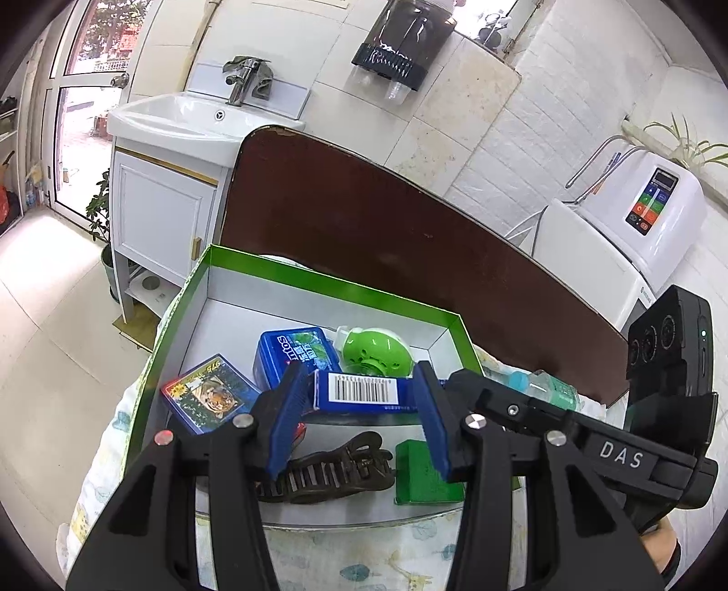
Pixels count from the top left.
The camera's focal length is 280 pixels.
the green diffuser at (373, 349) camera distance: 24 centimetres.
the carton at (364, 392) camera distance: 12 centimetres.
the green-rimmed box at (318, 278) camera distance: 26 centimetres.
